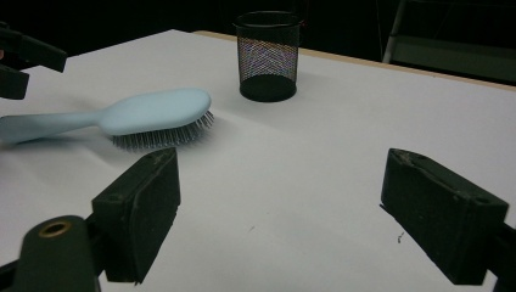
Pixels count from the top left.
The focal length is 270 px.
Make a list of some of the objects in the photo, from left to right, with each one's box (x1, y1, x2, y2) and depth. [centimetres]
- light blue hairbrush: [0, 88, 214, 151], 25.6 cm
- black mesh pen holder: [234, 11, 301, 102], 30.8 cm

